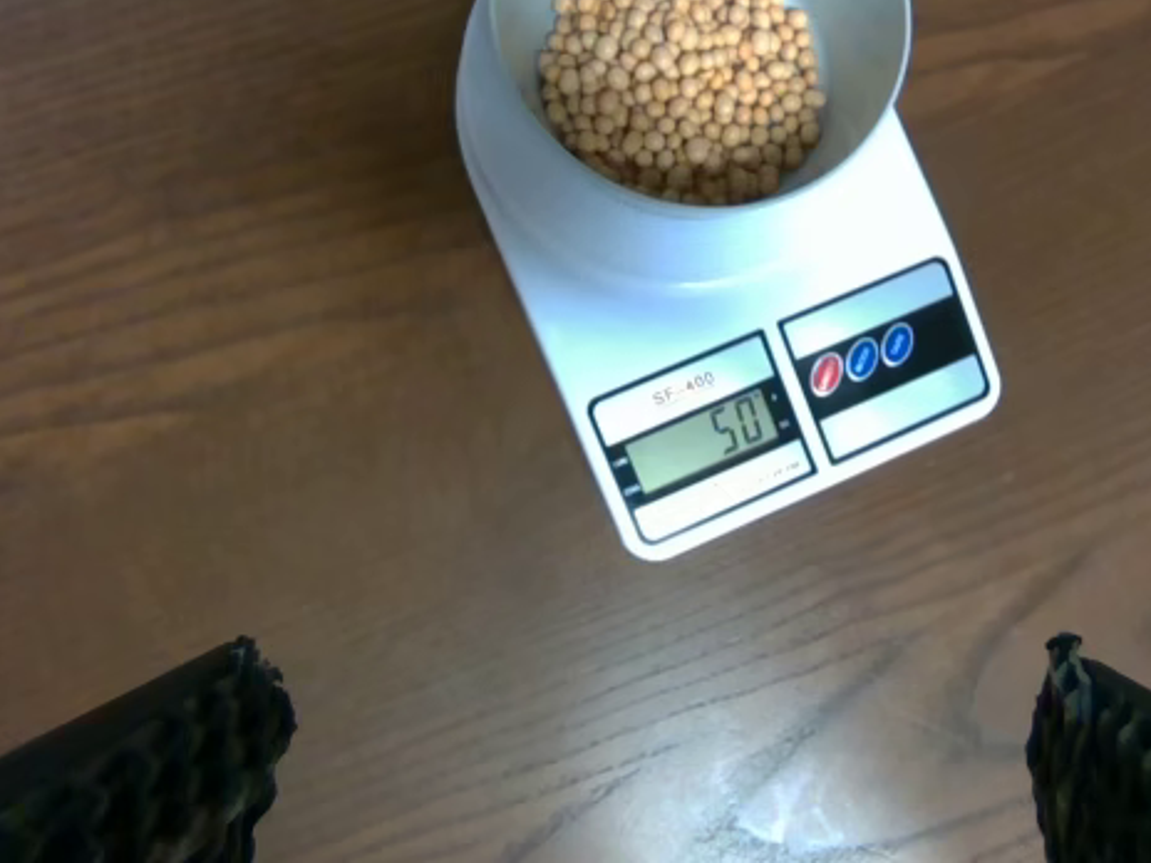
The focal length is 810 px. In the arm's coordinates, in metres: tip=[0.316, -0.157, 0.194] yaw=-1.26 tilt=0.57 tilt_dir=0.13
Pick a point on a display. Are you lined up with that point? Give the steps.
Display: at (728, 427)
Where the gripper would land: (599, 564)
Offset right in the image ≈ 0.043 m
Offset up in the image ≈ 0.050 m
Image right, in the arm's axes = (cos(yaw), sin(yaw)) = (cos(-1.26), sin(-1.26)) = (0.306, -0.952)
Image up, in the arm's axes = (-sin(yaw), cos(yaw)) = (0.952, 0.306)
Move = offset right × image right + offset up × image up = 0.043 × (0.306, -0.952) + 0.050 × (0.952, 0.306) = (0.061, -0.026) m
Goal = tip + move = (0.316, -0.157) + (0.061, -0.026) = (0.377, -0.183) m
Distance to move = √(0.061² + (-0.026)²) = 0.066 m
Lined up (within 0.02 m)? 0.066 ≥ 0.02, so no
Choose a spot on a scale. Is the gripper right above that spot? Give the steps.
Scale: at (762, 333)
Where the gripper would land: (599, 564)
Offset right in the image ≈ 0.055 m
Offset up in the image ≈ 0.083 m
Image right, in the arm's axes = (cos(yaw), sin(yaw)) = (cos(-1.26), sin(-1.26)) = (0.306, -0.952)
Image up, in the arm's axes = (-sin(yaw), cos(yaw)) = (0.952, 0.306)
Move = offset right × image right + offset up × image up = 0.055 × (0.306, -0.952) + 0.083 × (0.952, 0.306) = (0.096, -0.027) m
Goal = tip + move = (0.316, -0.157) + (0.096, -0.027) = (0.412, -0.184) m
Distance to move = √(0.096² + (-0.027)²) = 0.100 m
Lined up (within 0.02 m)? 0.100 ≥ 0.02, so no
